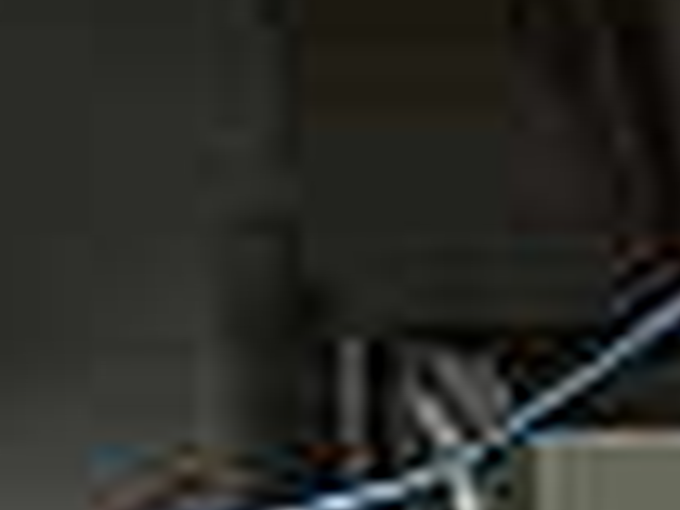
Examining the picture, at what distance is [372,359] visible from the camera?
0.412m

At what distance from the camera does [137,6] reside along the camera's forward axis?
1.508 ft

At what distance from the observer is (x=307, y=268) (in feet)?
1.452

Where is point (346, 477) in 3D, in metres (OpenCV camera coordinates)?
(0.001, 0.072, 0.393)

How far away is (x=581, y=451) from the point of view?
0.347 metres

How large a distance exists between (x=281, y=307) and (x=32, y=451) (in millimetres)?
104

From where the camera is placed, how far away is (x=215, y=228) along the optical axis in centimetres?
44.5

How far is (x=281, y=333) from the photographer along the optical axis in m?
0.432

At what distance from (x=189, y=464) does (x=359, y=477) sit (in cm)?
6.5

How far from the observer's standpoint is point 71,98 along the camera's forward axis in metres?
0.441

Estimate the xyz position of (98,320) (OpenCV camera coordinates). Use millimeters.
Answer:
(-87, 24, 421)

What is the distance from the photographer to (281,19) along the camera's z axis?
0.518m

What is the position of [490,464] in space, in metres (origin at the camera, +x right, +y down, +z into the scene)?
(0.043, 0.062, 0.369)

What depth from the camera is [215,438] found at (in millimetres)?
421
